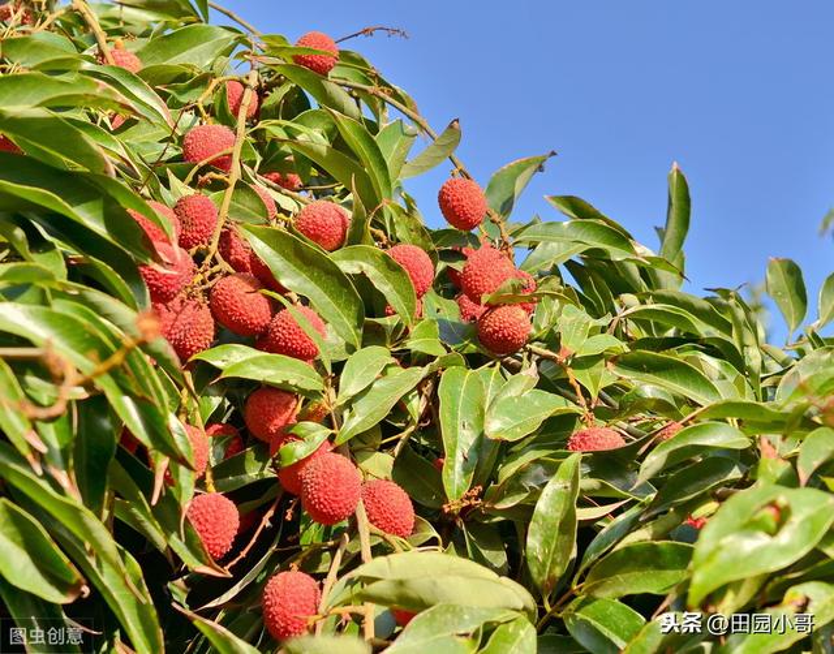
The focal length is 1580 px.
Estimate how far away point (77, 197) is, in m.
0.73
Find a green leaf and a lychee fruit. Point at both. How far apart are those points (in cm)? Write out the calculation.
Green leaf: at (554, 528), depth ≈ 76.5 cm
Lychee fruit: at (289, 603), depth ≈ 74.7 cm
Gap across the image ≈ 13.1 cm
Depth gap = 76.5 - 74.7 = 1.8 cm
Distance = √(gap across the image² + depth gap²) = √(13.1² + 1.8²) = 13.2 cm
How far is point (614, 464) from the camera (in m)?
0.80
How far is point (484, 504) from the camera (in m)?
0.81
